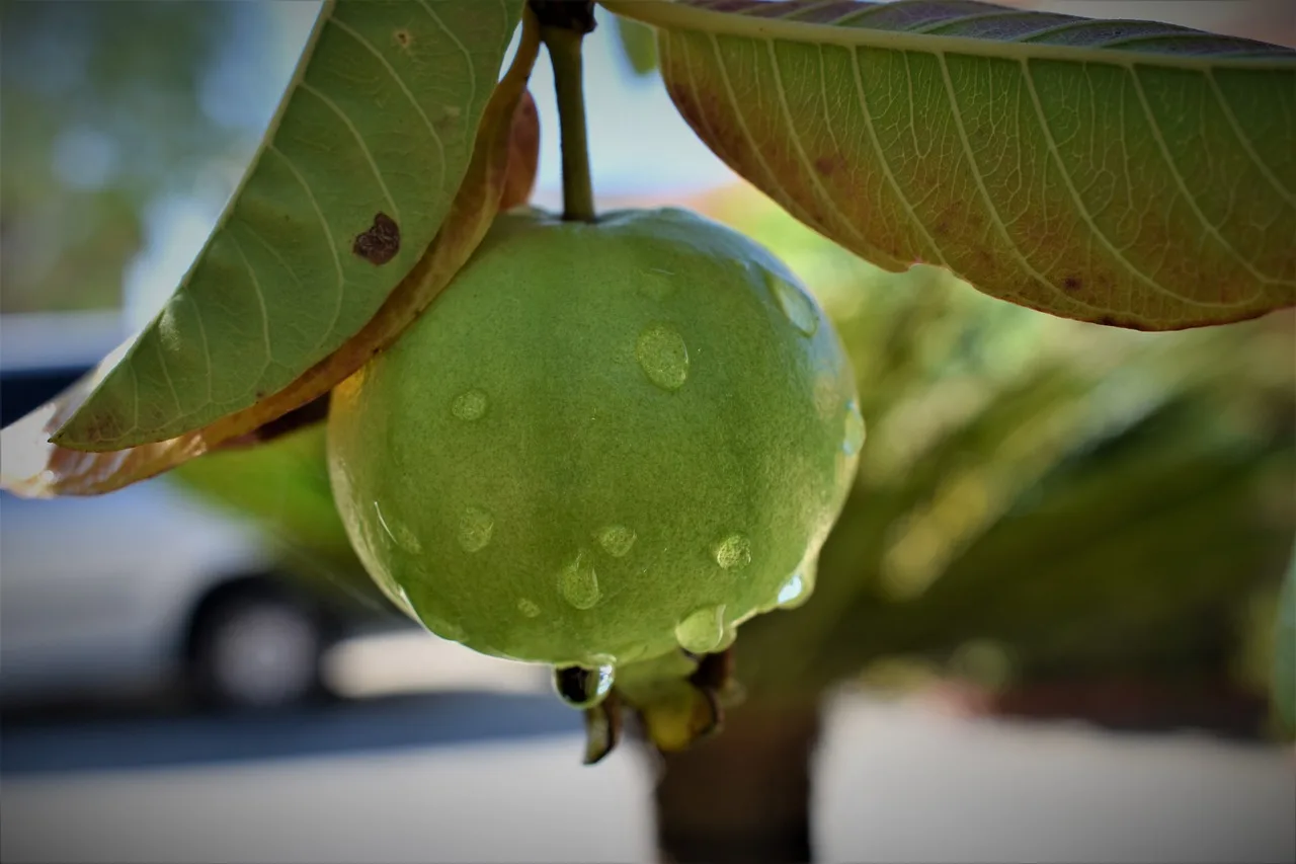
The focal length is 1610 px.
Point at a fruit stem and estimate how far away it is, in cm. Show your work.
Location: (572, 115)
Opposite edges: (564, 4), (579, 220)
Apparent size = sqrt((579 - 564)**2 + (220 - 4)**2) = 217 px
True size ~ 2.2 cm
Depth = focal length * true size / apparent size = 1610 * 2.2 / 217 = 16.3 cm
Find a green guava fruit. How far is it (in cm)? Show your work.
Location: (600, 443)
Opposite edges: (343, 517), (849, 369)
Apparent size = sqrt((849 - 343)**2 + (517 - 369)**2) = 527 px
True size ~ 4.9 cm
Depth = focal length * true size / apparent size = 1610 * 4.9 / 527 = 15.0 cm
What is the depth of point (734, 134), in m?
0.156
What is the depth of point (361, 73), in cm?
14.0
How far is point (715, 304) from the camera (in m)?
0.152
